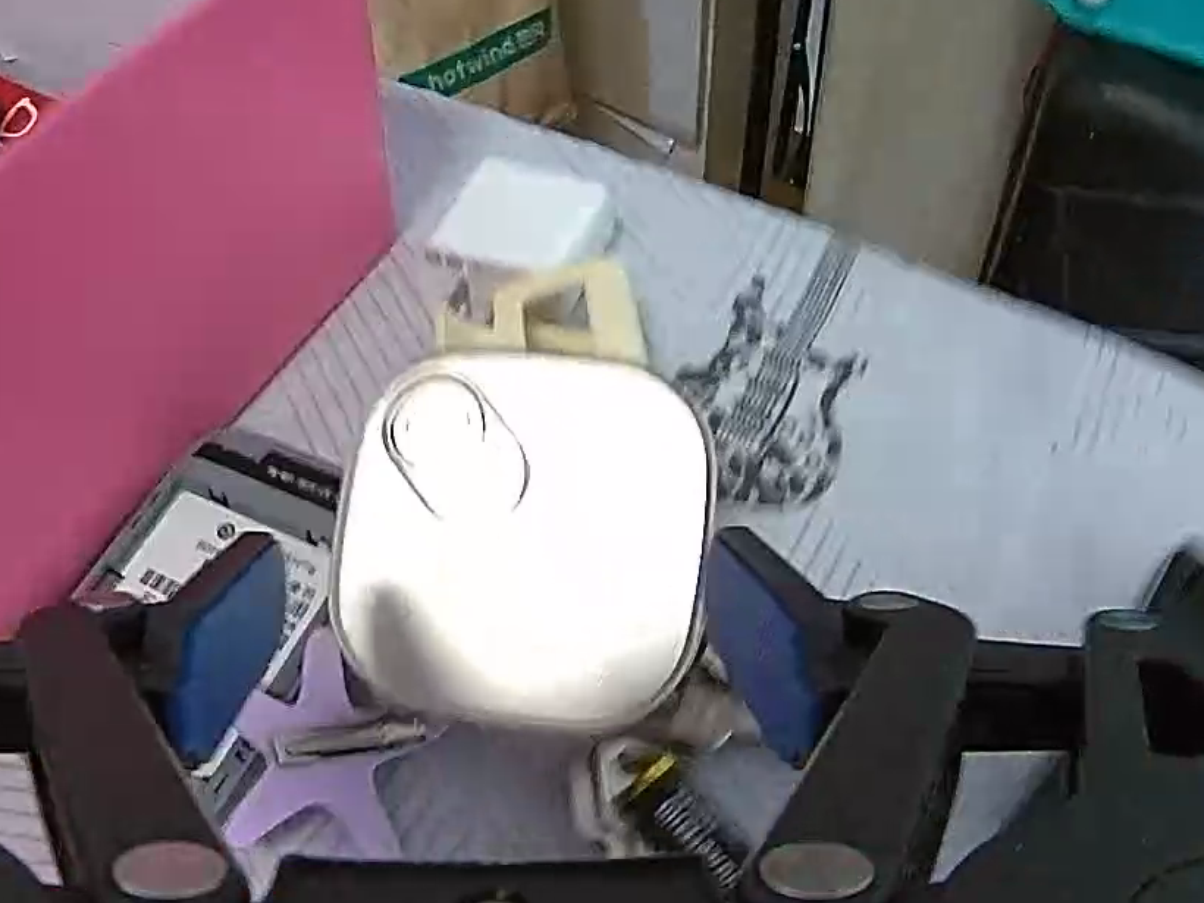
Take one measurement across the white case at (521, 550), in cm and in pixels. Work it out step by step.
Real span ≈ 7.3 cm
Edge pixels: (503, 727), (542, 356)
Span in pixels = √((542 − 503)² + (727 − 356)²) = 373 px
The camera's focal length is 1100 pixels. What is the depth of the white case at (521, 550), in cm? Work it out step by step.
Depth = focal length × real span / span in pixels = 1100 × 7.3 / 373 = 21.5 cm
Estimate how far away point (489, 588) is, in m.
0.207
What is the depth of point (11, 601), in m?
0.216
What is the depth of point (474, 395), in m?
0.219
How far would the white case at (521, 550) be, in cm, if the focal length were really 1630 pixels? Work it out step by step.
Depth = focal length × real span / span in pixels = 1630 × 7.3 / 373 = 31.9 cm
